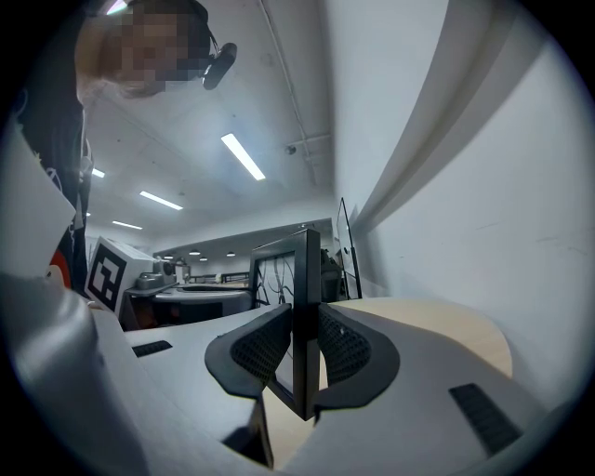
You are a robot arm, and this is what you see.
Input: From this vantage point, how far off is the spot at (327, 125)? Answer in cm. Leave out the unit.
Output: 187.7
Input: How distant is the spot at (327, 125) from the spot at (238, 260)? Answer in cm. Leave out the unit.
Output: 435.5
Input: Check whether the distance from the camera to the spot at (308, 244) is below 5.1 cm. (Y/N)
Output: N.
